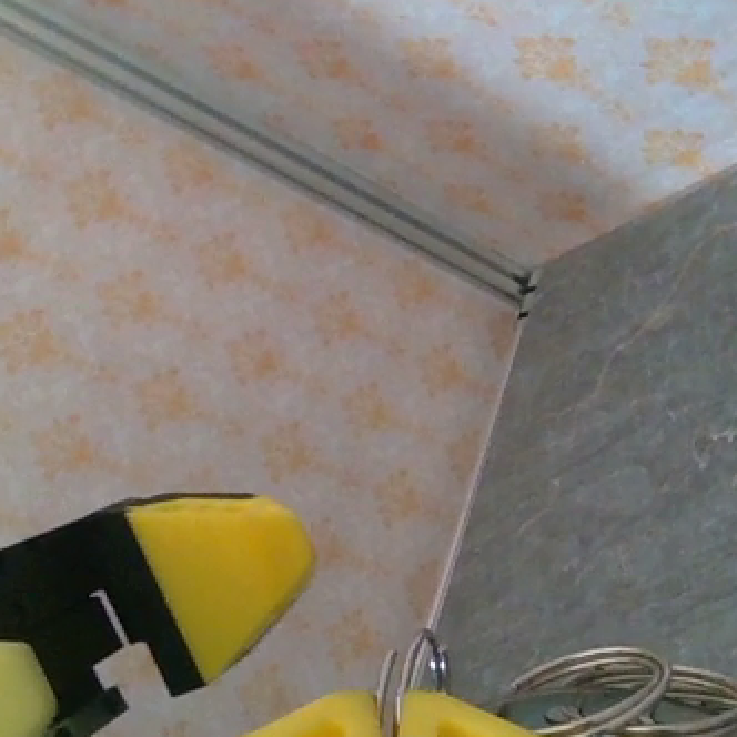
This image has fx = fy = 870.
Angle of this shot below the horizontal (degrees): 18
